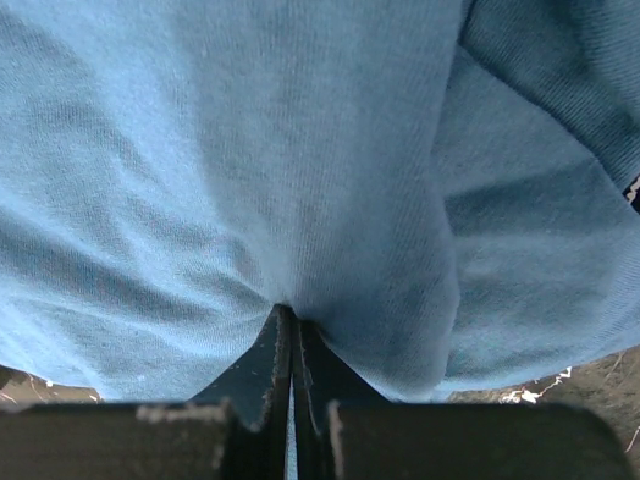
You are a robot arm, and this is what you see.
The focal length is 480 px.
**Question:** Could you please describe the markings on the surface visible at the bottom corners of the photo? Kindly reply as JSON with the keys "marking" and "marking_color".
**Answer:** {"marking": "irregular marble-like veins", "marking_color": "white"}

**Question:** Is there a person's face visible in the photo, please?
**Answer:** No, there is no face visible in the photo.

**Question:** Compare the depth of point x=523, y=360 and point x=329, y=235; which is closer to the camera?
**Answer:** point x=329, y=235

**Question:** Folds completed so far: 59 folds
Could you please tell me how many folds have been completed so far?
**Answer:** So far, 59 folds have been completed.

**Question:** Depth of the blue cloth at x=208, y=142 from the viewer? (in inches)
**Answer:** 4.5 in

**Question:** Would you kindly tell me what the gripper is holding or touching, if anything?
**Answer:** A blue cloth

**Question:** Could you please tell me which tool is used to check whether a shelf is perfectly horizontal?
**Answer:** A spirit level

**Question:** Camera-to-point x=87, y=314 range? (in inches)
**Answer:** 6.8 in

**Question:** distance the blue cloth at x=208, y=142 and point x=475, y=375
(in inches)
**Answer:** 4.1 in

